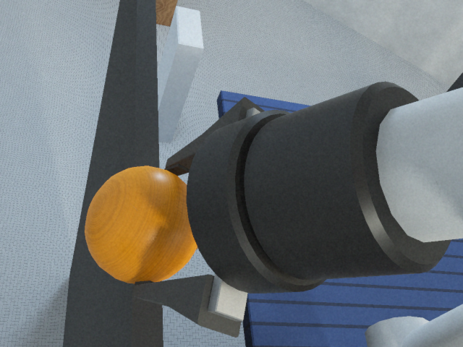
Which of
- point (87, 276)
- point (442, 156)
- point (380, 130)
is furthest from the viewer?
point (87, 276)

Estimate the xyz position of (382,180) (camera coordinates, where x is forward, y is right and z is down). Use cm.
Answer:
(18.3, 5.2, 0.2)

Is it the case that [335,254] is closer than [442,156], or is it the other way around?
[442,156]

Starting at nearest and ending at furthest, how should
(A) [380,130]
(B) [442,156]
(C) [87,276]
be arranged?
(B) [442,156]
(A) [380,130]
(C) [87,276]

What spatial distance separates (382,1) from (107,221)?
257.4 centimetres

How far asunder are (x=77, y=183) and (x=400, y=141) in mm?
1551

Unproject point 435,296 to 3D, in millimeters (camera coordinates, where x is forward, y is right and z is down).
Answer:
(809, 309, 187)

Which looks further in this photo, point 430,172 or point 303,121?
point 303,121

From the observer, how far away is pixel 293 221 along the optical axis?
0.654 ft

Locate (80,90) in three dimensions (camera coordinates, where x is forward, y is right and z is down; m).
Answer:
(1.881, -0.531, -0.292)

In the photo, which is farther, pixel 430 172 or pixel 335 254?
pixel 335 254

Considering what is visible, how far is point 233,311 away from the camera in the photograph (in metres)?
0.244

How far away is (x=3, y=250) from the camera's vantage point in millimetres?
1435

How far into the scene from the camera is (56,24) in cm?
205.6

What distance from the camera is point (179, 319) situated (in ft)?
4.820

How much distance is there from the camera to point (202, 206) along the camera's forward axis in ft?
0.743

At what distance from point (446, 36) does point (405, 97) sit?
260.4 centimetres

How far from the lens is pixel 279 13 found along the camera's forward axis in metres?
2.607

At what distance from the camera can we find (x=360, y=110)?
0.188 m

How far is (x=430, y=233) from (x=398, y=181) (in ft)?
0.076

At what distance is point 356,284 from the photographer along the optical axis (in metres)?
0.776

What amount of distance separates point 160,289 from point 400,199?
0.142 m

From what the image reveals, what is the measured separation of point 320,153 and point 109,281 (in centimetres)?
35.1
